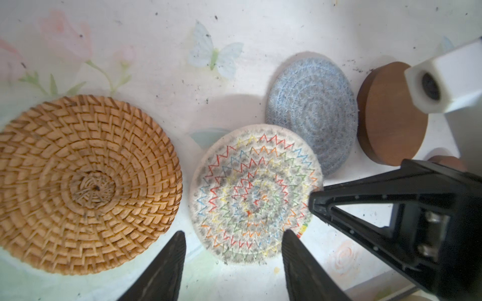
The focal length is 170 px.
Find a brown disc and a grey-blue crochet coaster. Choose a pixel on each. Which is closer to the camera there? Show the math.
Brown disc: pixel (91, 178), depth ≈ 10.8 cm
Grey-blue crochet coaster: pixel (312, 102), depth ≈ 16.1 cm
Depths: 10.8 < 16.1
Answer: brown disc
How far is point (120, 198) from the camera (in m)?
0.11
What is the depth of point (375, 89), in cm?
17.9
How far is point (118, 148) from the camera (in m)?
0.11
